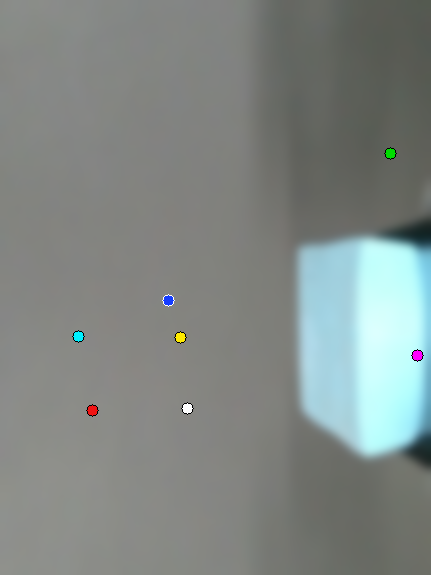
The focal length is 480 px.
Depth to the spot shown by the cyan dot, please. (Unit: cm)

33.6 centimeters

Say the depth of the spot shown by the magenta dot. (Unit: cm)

12.6 centimeters

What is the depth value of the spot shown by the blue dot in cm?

34.4 centimeters

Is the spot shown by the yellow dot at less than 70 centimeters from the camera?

yes

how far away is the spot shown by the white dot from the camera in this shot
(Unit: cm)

34.7 centimeters

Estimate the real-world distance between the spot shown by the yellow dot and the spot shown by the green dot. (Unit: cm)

21.4 centimeters

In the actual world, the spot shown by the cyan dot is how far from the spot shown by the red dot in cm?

5.3 centimeters

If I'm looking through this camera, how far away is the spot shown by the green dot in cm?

36.7 centimeters

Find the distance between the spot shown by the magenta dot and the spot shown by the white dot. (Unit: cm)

24.3 centimeters

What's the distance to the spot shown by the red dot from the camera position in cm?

33.7 centimeters

